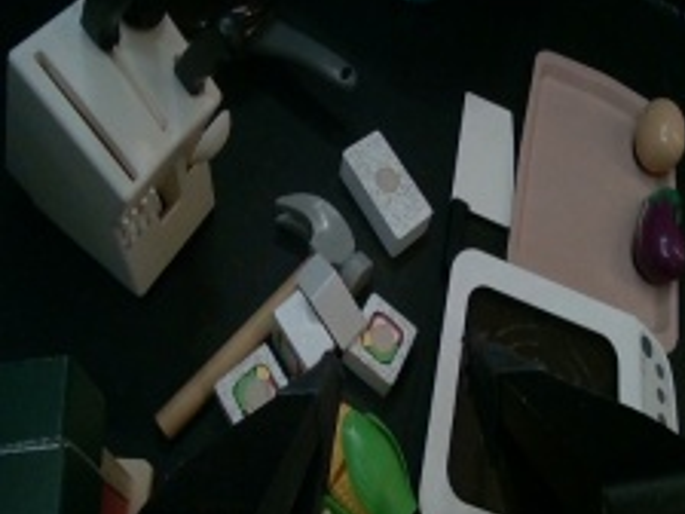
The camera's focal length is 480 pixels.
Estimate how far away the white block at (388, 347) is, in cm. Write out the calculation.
Actual size ≈ 3.2 cm
Endpoints: (362, 336), (404, 355)
Apparent size = √((404 − 362)² + (355 − 336)²) = 46 px
Depth = focal length × actual size / apparent size = 480 × 3.2 / 46 = 33.4 cm
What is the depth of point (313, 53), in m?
0.41
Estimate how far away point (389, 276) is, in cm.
39.2
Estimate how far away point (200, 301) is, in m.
0.35
